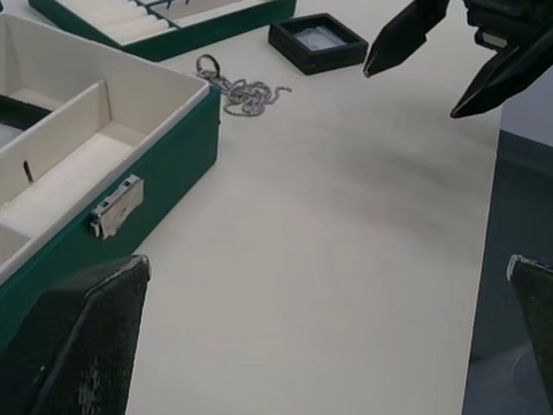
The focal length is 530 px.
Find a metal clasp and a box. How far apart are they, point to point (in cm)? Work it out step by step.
Metal clasp: pixel (113, 211), depth ≈ 24.7 cm
Box: pixel (47, 173), depth ≈ 32.1 cm
Difference in the image plane ≈ 6.9 cm
Depth difference = 32.1 − 24.7 = 7.4 cm
Total distance = √(difference in the image plane² + depth difference²) = √(6.9² + 7.4²) = 10.1 cm
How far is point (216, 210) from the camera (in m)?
0.327
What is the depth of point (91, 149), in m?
0.348
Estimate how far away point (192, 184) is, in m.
0.335
